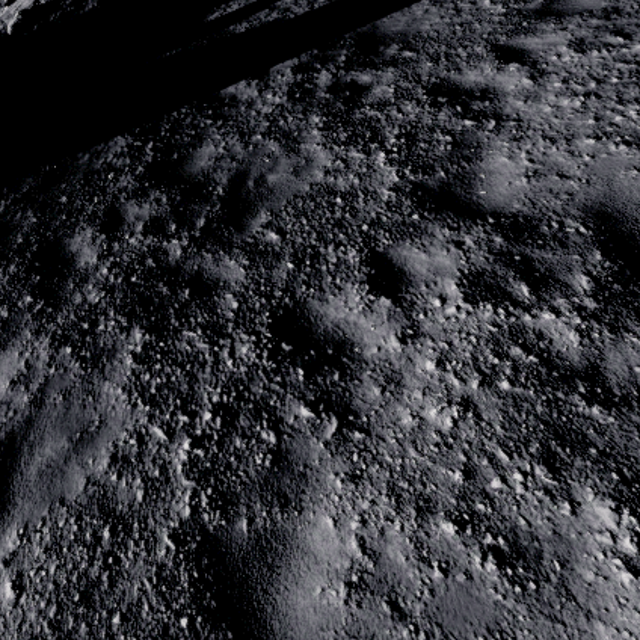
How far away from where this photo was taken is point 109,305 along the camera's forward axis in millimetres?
5391

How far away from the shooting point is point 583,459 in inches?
130

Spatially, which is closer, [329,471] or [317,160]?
[329,471]

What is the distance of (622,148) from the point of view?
4998 millimetres

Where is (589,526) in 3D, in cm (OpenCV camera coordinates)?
(153, 119, 307)

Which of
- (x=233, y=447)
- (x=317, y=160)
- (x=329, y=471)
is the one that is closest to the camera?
(x=329, y=471)

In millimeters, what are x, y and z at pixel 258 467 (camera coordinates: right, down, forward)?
(-499, 1145, 3765)

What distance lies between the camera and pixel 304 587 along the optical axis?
125 inches

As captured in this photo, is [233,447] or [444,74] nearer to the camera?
[233,447]

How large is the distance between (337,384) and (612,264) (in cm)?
237

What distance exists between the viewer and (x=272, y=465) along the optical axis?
12.3 ft

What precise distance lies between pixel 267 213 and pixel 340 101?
2484mm

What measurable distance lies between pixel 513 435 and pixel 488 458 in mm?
241

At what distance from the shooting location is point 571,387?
3623 millimetres

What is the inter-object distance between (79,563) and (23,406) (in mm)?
1949

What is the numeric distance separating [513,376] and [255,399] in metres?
2.02

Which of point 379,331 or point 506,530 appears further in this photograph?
point 379,331

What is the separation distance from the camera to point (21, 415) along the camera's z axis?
4623 mm

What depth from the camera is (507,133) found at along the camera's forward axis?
18.5ft

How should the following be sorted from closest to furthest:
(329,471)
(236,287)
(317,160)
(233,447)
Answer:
(329,471)
(233,447)
(236,287)
(317,160)

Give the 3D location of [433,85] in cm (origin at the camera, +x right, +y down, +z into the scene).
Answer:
(149, -318, 671)

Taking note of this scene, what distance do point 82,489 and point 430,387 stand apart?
3.02m

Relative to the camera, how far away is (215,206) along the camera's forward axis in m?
6.19
